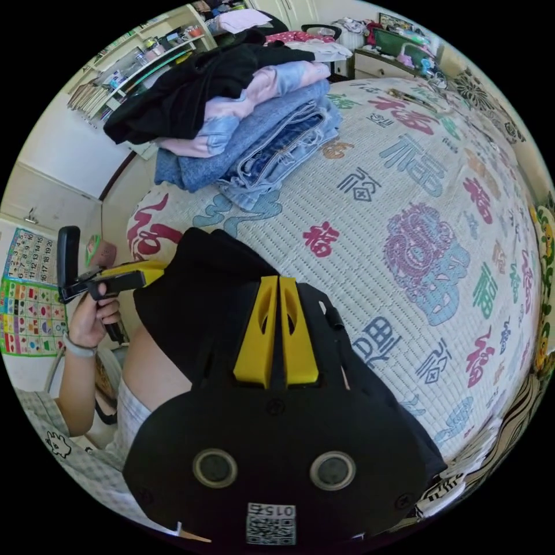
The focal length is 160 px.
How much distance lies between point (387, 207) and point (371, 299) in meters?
0.140

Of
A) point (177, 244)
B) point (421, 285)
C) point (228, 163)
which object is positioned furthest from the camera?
point (177, 244)

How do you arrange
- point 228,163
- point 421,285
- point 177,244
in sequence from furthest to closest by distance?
1. point 177,244
2. point 421,285
3. point 228,163

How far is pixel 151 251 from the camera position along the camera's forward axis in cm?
25.2

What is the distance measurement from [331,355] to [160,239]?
33.3 centimetres

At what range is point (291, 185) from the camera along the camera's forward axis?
232mm

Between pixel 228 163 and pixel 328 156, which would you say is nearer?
pixel 228 163

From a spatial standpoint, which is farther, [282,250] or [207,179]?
[282,250]

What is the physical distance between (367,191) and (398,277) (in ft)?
0.448

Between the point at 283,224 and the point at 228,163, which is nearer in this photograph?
the point at 228,163

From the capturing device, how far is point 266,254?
22.9cm

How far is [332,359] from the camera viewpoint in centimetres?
6.4

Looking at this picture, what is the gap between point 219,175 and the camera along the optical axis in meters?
0.150

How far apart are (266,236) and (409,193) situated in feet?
0.825

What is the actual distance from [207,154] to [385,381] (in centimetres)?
36.2

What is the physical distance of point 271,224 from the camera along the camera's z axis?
0.231 meters

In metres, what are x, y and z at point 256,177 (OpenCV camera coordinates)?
(-0.028, -0.129, 0.175)

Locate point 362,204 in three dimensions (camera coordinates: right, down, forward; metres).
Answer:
(0.122, -0.115, 0.206)

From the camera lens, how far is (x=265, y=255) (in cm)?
22.9

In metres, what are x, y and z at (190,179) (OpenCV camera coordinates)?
(-0.092, -0.106, 0.135)

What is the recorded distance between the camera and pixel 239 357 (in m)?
0.065

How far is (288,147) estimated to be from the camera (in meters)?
0.170

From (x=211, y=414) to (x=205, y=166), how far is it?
0.195 meters
